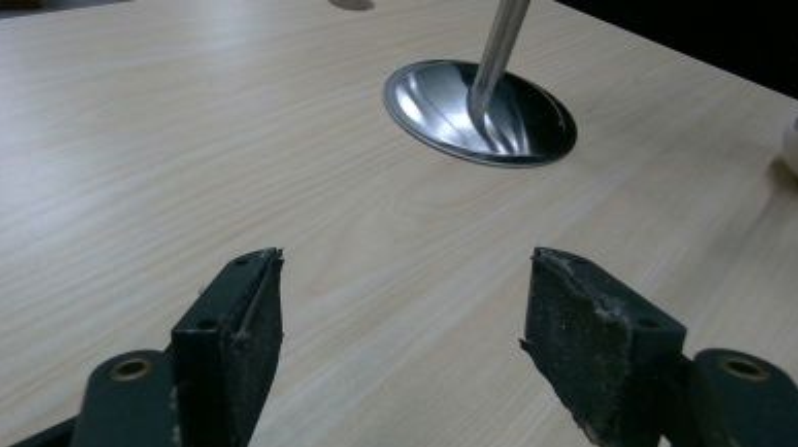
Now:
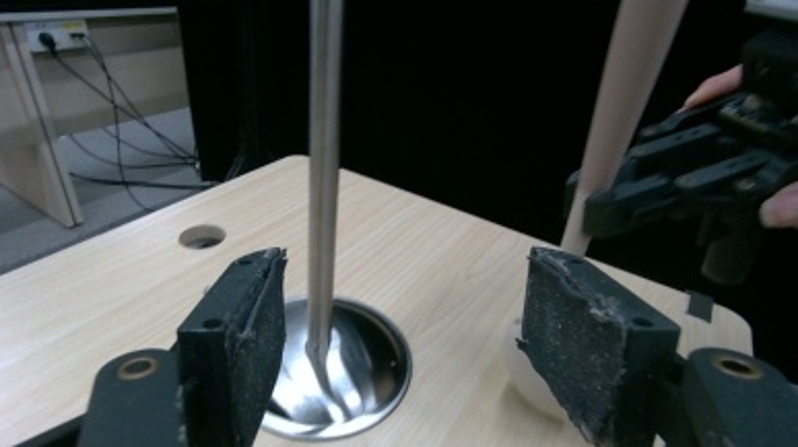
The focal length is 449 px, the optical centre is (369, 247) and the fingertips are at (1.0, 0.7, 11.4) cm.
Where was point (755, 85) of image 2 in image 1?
out of view
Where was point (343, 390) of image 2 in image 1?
[499, 133]
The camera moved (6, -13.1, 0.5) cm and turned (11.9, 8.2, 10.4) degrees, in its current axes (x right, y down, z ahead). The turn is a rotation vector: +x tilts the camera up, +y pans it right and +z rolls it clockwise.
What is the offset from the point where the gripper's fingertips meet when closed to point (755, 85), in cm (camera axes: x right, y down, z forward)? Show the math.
In image 1: out of view, so can't triangulate
Depth by eye ≈ 22.4 cm
Right of the camera ≈ 19.5 cm
Down from the camera ≈ -8.2 cm
From the fingertips = (right, down, depth) − fingertips = (19.5, -8.2, 22.4) − (1.0, 0.7, 11.4) = (18.5, -8.9, 11.0) cm
Between the fingers? no
